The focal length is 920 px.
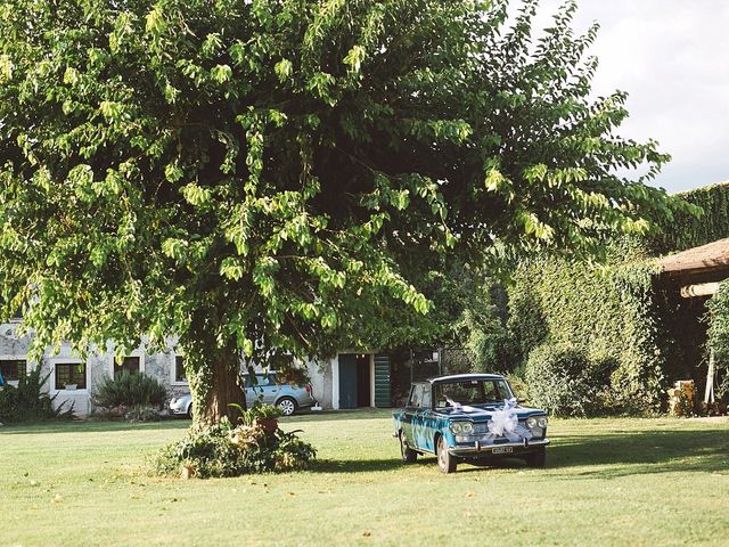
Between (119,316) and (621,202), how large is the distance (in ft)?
26.2

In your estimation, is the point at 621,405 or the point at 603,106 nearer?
the point at 603,106

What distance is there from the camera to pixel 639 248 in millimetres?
27125

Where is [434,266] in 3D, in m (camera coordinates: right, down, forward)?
(1.26, -0.13, 16.55)

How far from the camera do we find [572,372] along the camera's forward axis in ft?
86.4

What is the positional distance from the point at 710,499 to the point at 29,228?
957 cm

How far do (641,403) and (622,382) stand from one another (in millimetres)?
806

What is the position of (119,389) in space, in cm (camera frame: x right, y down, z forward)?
(-963, 454, 3597)

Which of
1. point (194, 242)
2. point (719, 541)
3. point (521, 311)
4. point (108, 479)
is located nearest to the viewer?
point (719, 541)

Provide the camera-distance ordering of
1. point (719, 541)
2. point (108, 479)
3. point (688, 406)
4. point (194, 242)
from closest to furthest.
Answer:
1. point (719, 541)
2. point (194, 242)
3. point (108, 479)
4. point (688, 406)

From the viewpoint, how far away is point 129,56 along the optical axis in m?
13.2

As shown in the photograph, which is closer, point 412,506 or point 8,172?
point 412,506

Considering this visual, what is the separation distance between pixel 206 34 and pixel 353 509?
716 cm

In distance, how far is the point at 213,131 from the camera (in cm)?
1387

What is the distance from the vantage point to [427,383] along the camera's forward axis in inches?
642

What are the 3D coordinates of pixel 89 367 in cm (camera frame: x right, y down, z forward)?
(-1142, 390, 3806)

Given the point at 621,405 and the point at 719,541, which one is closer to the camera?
the point at 719,541

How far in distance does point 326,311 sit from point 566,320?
1763cm

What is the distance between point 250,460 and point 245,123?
5875 millimetres

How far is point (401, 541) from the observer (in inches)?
337

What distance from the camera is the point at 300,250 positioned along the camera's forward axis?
1323 cm

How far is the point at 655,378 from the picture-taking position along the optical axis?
1007 inches

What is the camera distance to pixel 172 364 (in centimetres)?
3834
